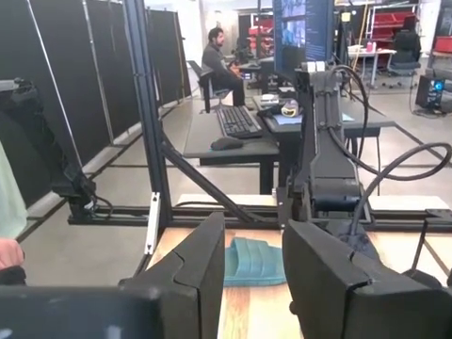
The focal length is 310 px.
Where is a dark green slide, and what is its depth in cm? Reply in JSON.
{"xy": [253, 259], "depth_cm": 61.1}
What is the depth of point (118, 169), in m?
3.376
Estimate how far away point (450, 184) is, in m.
2.632
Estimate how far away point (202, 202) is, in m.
0.907
